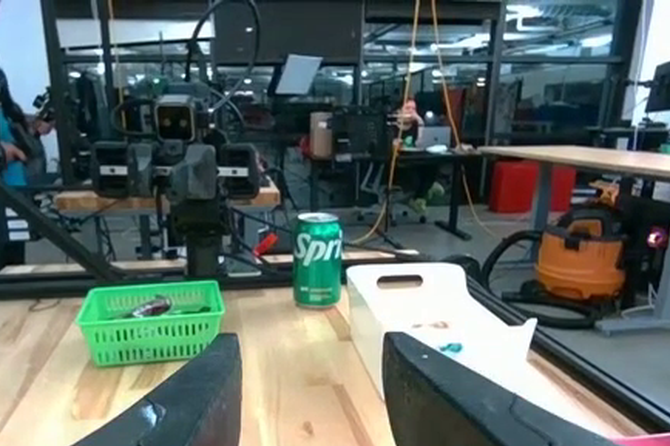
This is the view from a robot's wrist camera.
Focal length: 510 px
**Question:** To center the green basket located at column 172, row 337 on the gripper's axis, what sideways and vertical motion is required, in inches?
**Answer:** Shift 4.7 inches to the left and 7.6 inches down.

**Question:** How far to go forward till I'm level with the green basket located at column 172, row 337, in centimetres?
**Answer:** Around 37.4 centimetres forward.

